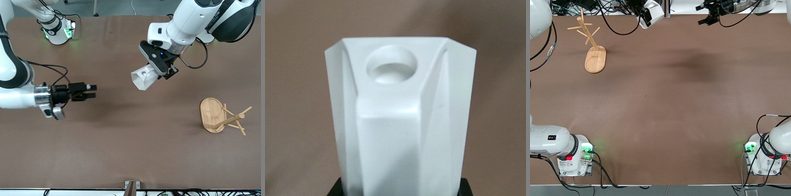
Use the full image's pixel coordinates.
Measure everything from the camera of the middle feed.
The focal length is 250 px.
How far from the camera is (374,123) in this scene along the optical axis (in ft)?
0.324

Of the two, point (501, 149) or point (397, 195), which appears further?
point (501, 149)

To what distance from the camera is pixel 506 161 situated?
557mm

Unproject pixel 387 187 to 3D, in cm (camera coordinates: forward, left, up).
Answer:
(10.9, 0.3, -4.0)

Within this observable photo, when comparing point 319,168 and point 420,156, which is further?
point 319,168

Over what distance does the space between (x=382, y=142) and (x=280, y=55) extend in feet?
1.747

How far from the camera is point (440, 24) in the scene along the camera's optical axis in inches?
22.56

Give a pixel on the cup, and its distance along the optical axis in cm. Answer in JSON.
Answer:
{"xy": [399, 147], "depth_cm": 10.2}

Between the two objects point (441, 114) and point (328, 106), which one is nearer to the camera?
point (441, 114)

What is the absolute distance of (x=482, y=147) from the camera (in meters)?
0.557

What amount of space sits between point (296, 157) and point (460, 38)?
0.459m

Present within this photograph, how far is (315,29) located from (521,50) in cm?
48.7

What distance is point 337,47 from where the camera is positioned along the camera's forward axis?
0.425 ft

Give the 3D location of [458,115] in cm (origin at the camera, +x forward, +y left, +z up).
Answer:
(13.1, -3.4, -1.0)

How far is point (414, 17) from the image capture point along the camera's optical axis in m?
0.572

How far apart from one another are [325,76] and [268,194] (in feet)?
0.927

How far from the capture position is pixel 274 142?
0.548 metres

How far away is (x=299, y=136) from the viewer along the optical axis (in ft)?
1.804
